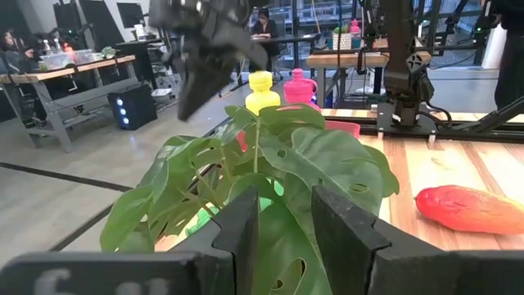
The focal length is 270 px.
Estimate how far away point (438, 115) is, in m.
0.653
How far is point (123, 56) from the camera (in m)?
3.664
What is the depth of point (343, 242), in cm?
7.4
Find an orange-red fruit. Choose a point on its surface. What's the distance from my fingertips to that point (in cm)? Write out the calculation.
Where the fingertips would meet: pixel (288, 196), depth ≈ 11.0 cm
Orange-red fruit: pixel (467, 209), depth ≈ 32.6 cm
Forward = object depth - fingertip depth = 32.6 - 11.0 = 21.6 cm
Right of the fingertips ≈ 24.3 cm
Down from the fingertips ≈ 5.5 cm
Straight-line distance = √(forward² + right² + down²) = √(21.6² + 24.3² + 5.5²) = 33.0 cm
